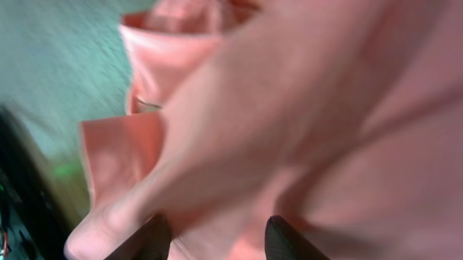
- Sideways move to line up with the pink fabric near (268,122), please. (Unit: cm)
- Around 2.4 centimeters to the right.
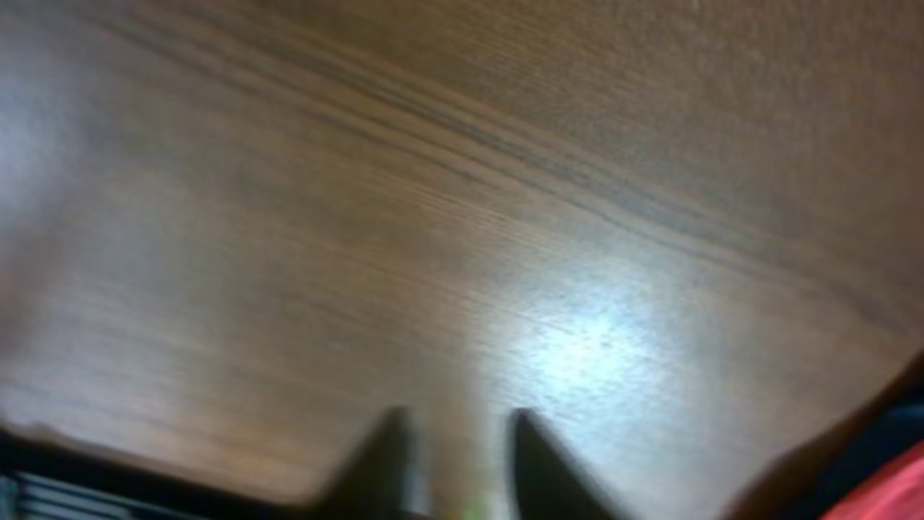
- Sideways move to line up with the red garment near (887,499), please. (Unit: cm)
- Around 26.2 centimeters to the right.
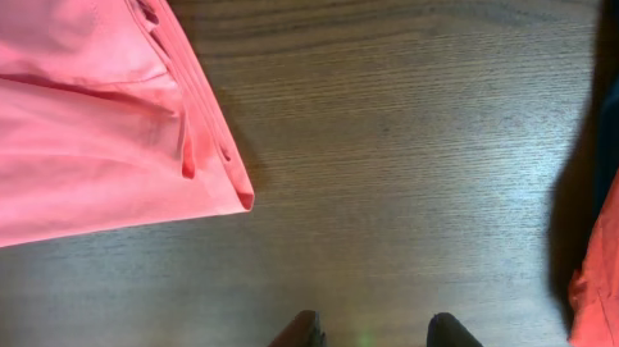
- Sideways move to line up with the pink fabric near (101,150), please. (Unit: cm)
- Around 17.4 centimeters to the left.
